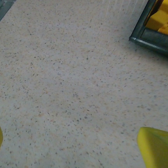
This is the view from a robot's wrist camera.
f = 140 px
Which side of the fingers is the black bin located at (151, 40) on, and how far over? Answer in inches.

Roughly 5.2 in right.

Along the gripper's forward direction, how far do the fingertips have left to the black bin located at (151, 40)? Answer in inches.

About 6.4 in.

